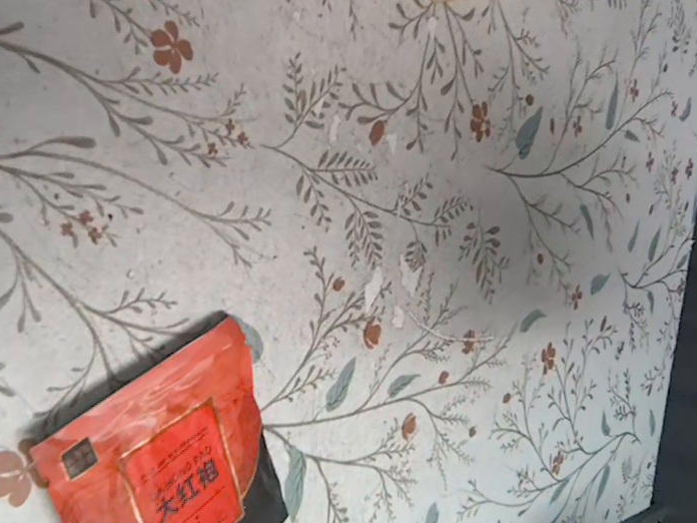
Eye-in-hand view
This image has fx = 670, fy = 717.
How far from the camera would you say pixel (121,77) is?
18.9 cm

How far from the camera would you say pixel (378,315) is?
29.5 cm

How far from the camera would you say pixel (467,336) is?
35.3 cm

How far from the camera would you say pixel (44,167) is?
17.5 cm

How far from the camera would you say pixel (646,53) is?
48.2 cm

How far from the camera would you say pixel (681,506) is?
66.9 cm

